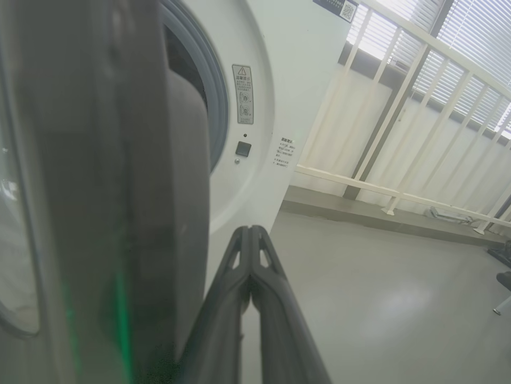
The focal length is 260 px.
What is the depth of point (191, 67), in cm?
35.7
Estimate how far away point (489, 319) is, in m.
1.129
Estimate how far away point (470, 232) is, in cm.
207.4
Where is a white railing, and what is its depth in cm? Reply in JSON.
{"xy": [454, 200], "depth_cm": 196.5}
